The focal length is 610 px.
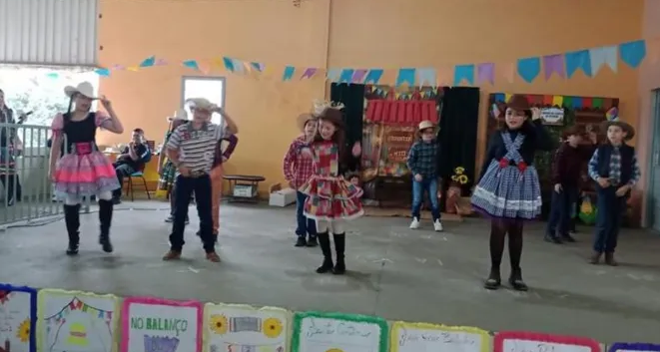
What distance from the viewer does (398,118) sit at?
8715 millimetres

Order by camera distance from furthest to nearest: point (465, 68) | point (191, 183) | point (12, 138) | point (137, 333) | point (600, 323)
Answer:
point (465, 68), point (12, 138), point (191, 183), point (600, 323), point (137, 333)

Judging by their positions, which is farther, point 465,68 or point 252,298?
point 465,68

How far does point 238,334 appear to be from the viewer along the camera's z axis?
2.63 metres

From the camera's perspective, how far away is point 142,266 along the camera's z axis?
4.19 metres

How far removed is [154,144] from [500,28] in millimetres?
5306

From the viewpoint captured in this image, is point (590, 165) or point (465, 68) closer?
point (590, 165)

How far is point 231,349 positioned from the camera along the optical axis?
2.63m

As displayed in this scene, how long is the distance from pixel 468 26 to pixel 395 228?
3546 millimetres

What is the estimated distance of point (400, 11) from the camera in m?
8.81

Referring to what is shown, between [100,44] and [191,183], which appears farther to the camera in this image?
[100,44]

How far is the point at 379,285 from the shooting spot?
3.94m

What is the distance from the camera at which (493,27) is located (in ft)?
28.2

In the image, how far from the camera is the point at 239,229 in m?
6.16

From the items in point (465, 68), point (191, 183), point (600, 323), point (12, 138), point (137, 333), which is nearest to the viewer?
point (137, 333)

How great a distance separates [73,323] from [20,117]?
17.2 ft

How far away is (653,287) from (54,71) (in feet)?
28.1

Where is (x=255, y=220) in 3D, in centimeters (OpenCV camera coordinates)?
(-84, 51, 689)

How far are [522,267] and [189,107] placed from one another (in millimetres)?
2823

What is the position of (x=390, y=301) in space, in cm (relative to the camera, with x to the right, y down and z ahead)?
(35, 73, 354)

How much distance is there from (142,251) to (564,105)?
19.9 ft

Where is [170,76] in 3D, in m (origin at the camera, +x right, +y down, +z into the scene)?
(-2.42, -1.51, 9.24)

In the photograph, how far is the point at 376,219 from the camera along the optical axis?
293 inches
